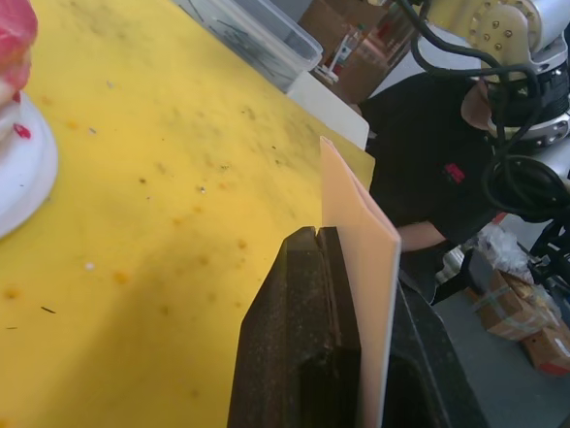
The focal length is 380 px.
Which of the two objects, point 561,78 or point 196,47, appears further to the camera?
point 196,47

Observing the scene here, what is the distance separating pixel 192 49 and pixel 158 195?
0.207m

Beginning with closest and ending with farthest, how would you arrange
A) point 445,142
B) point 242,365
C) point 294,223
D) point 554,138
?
1. point 242,365
2. point 294,223
3. point 554,138
4. point 445,142

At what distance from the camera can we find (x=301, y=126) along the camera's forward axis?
1.252 feet

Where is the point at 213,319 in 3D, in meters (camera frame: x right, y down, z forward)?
(-0.031, 0.046, 0.166)

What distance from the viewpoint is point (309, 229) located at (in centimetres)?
8.7

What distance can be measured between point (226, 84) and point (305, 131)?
88 mm

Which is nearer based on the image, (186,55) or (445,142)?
(186,55)

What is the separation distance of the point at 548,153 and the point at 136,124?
335 mm

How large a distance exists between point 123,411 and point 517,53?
0.330 meters

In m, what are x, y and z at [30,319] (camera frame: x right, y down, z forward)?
(-0.082, 0.034, 0.125)

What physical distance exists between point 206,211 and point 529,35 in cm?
26.1

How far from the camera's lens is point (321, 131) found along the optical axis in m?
0.403

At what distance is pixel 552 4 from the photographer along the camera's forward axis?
0.257 m

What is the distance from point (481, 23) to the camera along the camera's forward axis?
0.285 meters

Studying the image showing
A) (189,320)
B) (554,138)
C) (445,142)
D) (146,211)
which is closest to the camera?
(189,320)

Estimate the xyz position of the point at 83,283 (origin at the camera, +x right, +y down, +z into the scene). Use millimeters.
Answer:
(-74, 26, 143)

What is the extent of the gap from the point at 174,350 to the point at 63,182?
0.287 feet

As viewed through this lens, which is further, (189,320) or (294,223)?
(294,223)

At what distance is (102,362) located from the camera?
0.422 ft

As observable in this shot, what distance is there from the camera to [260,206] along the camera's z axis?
0.245 meters

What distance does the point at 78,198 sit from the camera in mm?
166

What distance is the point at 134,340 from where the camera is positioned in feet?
0.460
